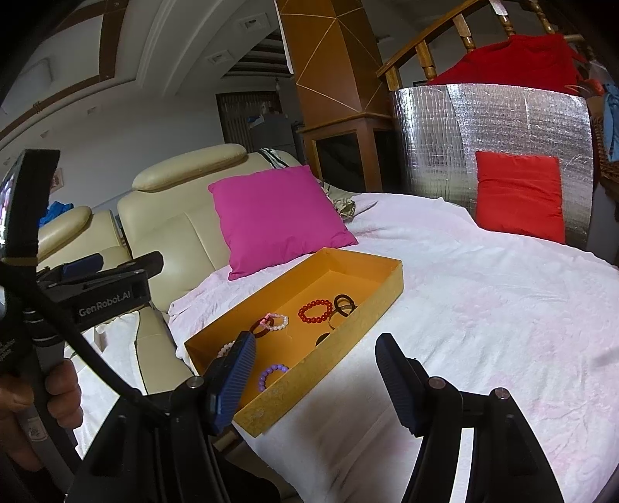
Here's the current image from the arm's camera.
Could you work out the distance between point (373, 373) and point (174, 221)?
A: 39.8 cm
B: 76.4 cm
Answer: B
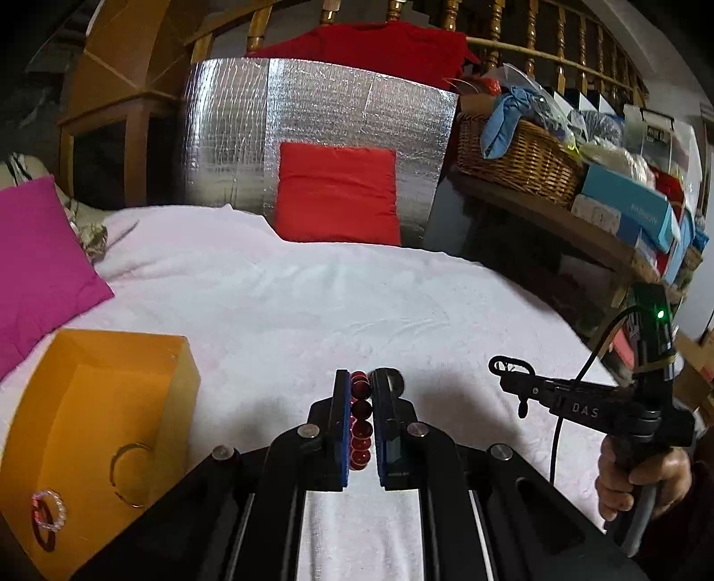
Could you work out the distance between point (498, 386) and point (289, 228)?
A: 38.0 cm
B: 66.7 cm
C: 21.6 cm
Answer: B
